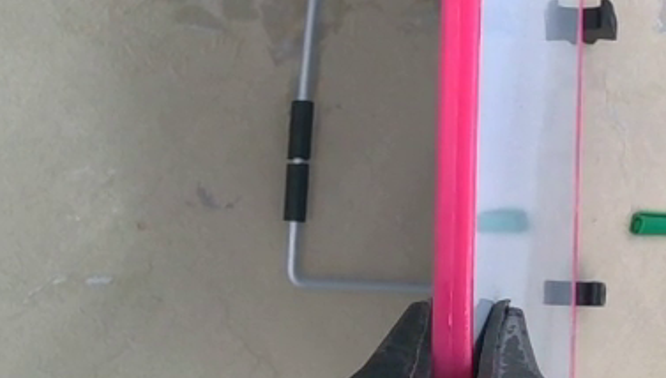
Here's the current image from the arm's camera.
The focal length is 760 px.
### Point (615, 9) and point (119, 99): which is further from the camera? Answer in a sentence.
My answer is point (615, 9).

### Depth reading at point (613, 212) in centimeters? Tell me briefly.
Depth: 42 centimeters.

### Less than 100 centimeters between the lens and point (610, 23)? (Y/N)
Y

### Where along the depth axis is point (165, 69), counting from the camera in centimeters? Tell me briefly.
Around 34 centimeters.

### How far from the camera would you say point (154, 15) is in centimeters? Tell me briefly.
About 34 centimeters from the camera.

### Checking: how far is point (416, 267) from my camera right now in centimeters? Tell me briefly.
Approximately 38 centimeters.

